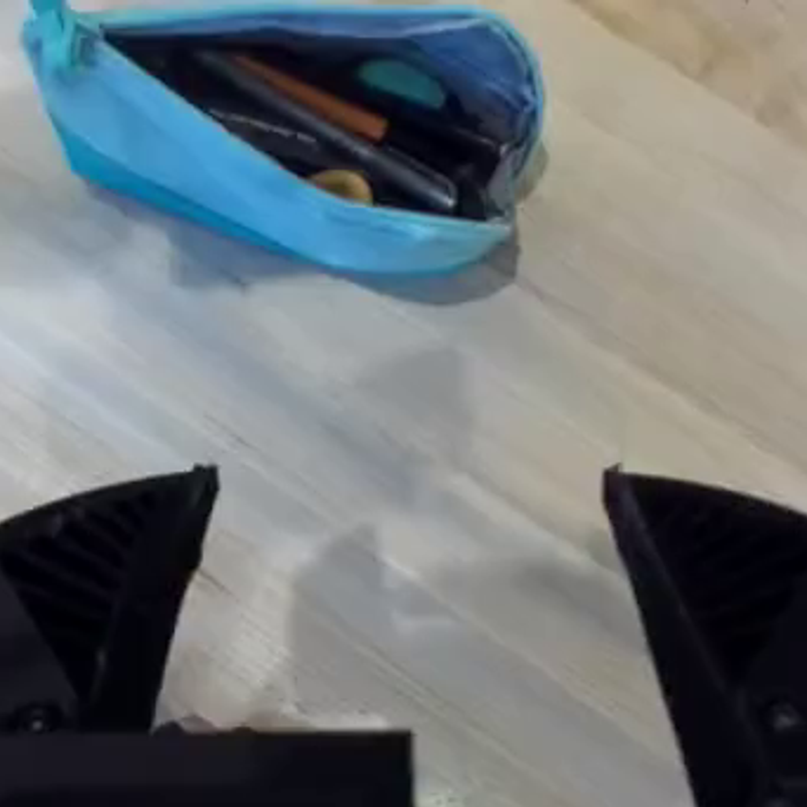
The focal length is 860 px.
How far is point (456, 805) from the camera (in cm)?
39.8
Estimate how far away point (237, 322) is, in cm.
42.5
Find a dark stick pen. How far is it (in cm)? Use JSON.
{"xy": [409, 175], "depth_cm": 39.0}
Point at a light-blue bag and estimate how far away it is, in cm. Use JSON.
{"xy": [142, 142], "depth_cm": 38.3}
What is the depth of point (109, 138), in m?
0.39
